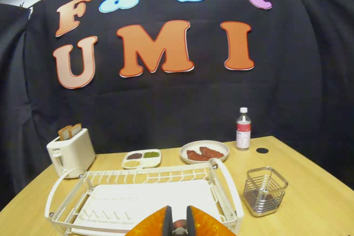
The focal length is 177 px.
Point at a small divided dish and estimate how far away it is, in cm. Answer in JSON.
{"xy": [141, 158], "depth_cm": 67.6}
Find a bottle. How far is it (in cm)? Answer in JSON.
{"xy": [243, 128], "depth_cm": 64.5}
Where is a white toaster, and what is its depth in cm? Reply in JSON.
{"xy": [71, 151], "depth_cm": 53.2}
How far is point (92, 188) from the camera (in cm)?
49.4
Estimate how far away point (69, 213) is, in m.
0.370
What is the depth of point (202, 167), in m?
0.479
